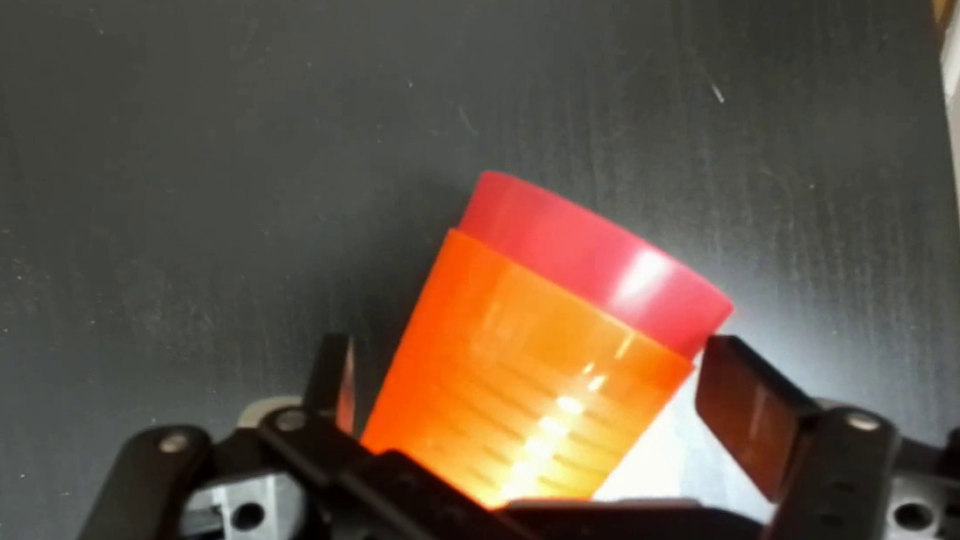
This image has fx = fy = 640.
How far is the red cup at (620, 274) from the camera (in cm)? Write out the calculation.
True size: about 6.5 cm
Endpoints: (473, 194), (717, 327)
Size in the image = sqrt((717 - 473)^2 + (327 - 194)^2) = 278 px
Distance from the camera = focal length * true size / size in the image = 640 * 6.5 / 278 = 15.0 cm
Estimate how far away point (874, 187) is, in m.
0.22
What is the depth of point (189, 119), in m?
0.22
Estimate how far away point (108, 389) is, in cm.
21.6
